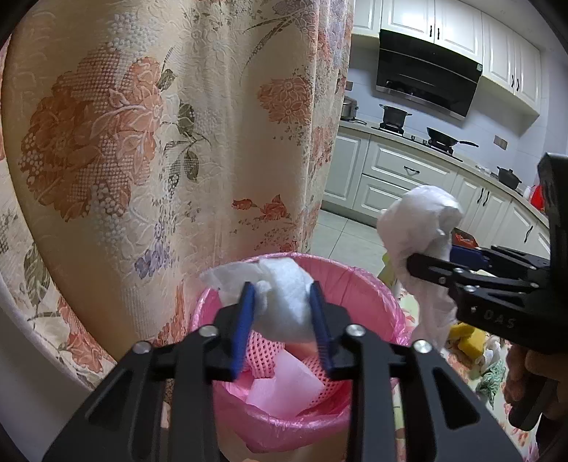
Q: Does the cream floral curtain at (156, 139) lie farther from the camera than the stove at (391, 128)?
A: No.
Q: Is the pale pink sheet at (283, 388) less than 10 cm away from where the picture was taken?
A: No.
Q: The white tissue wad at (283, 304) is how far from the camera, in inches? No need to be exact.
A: 4 in.
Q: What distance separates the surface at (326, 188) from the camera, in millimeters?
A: 1823 mm.
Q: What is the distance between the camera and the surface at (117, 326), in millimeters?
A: 116 mm.
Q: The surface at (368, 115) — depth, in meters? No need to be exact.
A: 1.83 m.
